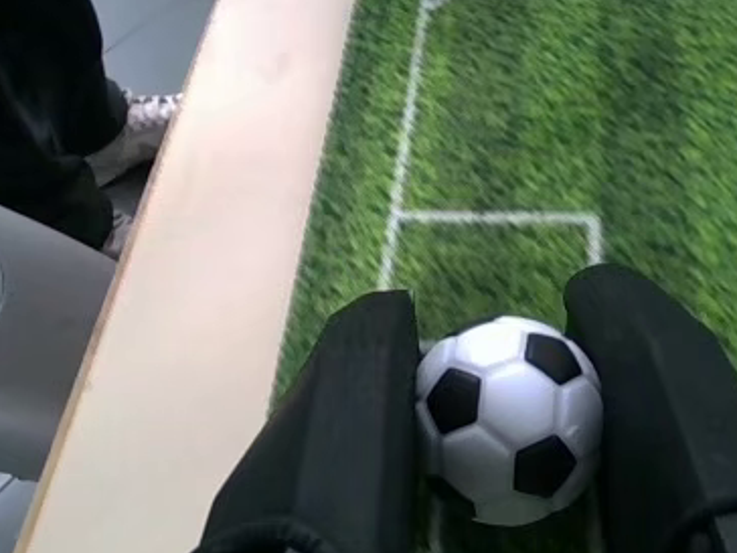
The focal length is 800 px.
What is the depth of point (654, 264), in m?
0.11
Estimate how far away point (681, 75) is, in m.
0.13
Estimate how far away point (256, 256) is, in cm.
12.5
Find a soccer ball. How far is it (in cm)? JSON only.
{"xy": [513, 418], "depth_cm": 7.7}
